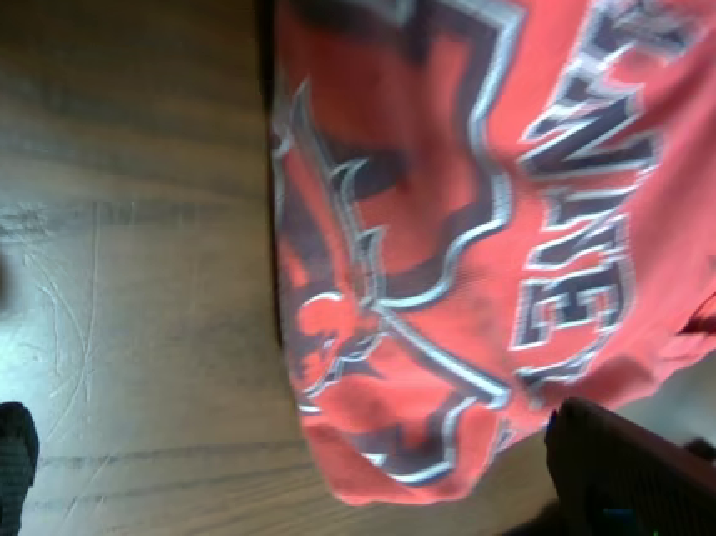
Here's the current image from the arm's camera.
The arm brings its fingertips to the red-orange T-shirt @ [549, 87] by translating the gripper 5.6 cm right, 5.0 cm up and 4.7 cm forward.
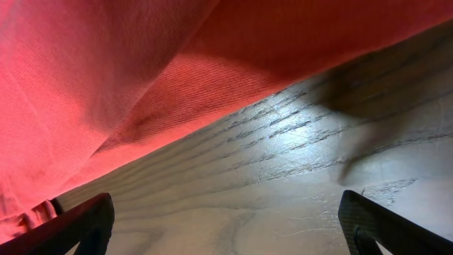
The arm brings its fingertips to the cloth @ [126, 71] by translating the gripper 4.1 cm left, 5.3 cm up and 2.4 cm forward.
